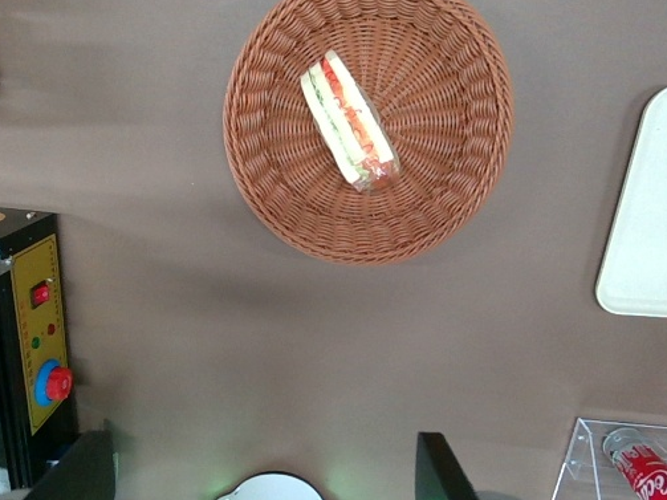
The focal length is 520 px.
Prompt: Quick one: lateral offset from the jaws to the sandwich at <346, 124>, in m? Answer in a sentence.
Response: Laterally, the sandwich at <346, 124> lies away from the gripper tips by 0.052 m to the right.

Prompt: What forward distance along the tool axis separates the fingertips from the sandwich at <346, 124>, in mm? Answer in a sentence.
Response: Projected onto the approach axis, the distance from the fingertips to the sandwich at <346, 124> comes to 353 mm.

